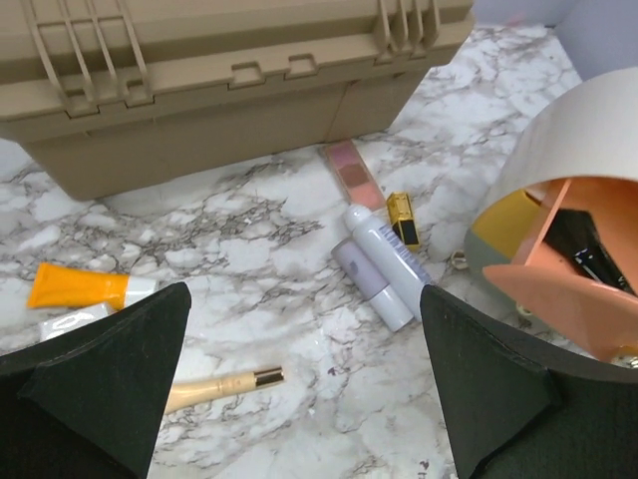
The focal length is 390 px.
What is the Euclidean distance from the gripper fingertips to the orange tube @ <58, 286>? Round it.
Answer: 34 centimeters
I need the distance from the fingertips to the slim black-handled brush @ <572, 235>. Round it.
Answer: 27 centimeters
